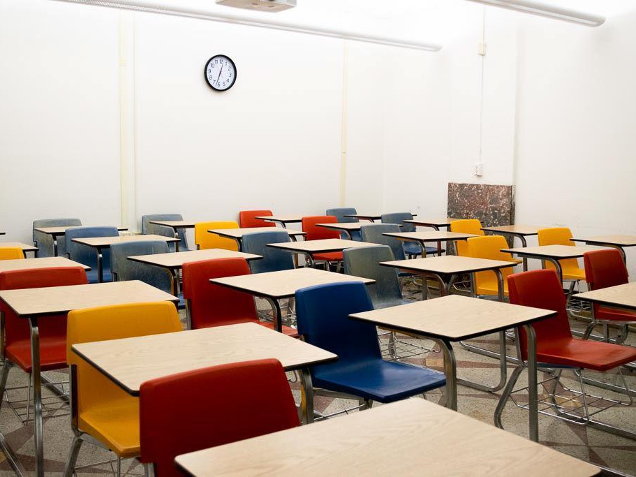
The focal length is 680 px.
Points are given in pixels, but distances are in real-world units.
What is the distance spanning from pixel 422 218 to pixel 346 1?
131 inches

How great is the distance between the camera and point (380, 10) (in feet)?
33.0

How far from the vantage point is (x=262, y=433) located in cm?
192

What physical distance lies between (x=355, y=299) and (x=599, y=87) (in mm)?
5458

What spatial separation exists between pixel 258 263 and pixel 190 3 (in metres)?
3.50

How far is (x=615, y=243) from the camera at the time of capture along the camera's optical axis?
6219mm

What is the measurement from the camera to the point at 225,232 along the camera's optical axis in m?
6.40

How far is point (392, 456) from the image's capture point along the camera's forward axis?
1.56 meters

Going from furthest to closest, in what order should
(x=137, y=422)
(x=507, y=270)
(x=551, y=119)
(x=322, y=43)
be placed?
(x=322, y=43)
(x=551, y=119)
(x=507, y=270)
(x=137, y=422)

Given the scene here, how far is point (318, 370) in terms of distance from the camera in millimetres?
3286

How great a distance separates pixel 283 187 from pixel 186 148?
5.20ft

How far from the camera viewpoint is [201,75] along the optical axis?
8.74m

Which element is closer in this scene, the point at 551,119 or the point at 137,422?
the point at 137,422

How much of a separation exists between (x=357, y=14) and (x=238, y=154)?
107 inches

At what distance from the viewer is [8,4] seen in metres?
7.27

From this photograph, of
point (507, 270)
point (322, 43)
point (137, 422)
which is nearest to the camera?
point (137, 422)

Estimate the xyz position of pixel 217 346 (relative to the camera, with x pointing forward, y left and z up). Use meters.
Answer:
(2.51, 0.37, -0.40)

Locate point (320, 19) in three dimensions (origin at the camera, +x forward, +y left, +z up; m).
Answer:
(9.40, -0.03, 3.04)

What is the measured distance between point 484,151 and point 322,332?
6.25 m

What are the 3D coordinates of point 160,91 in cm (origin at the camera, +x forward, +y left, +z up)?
(840, 197, 183)

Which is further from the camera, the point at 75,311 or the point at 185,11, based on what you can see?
the point at 185,11

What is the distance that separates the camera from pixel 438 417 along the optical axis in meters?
1.81
